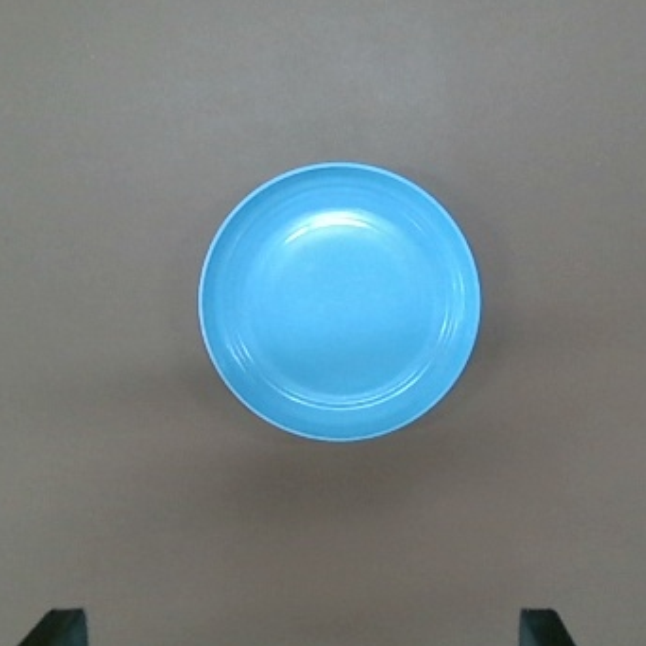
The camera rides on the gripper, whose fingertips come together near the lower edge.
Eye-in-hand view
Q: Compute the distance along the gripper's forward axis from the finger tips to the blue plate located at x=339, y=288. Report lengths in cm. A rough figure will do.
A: Still 38 centimeters.
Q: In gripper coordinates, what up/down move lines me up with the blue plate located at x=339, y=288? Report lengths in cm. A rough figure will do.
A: The gripper should go 7 centimeters up.
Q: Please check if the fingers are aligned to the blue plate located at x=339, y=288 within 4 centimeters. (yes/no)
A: No.
